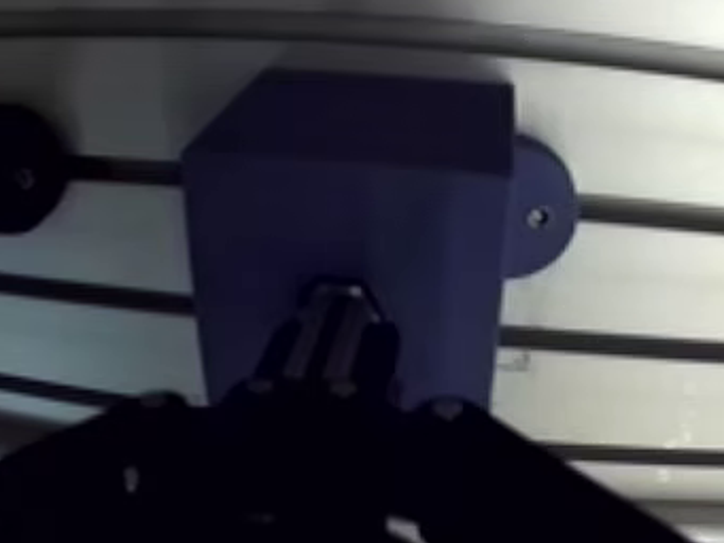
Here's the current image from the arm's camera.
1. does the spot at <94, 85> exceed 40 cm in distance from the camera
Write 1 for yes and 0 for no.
0
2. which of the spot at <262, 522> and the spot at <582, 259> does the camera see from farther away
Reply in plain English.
The spot at <582, 259> is the farther one.
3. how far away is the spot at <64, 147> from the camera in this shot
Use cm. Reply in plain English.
About 26.4 cm.
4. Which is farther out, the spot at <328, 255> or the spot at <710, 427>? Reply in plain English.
That's the spot at <710, 427>.
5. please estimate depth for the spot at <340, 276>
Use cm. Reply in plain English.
18.7 cm from the camera.
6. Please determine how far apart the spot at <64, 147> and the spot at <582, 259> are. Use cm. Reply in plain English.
approx 17.7 cm
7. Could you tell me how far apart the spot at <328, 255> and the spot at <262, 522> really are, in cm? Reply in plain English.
approx 9.0 cm
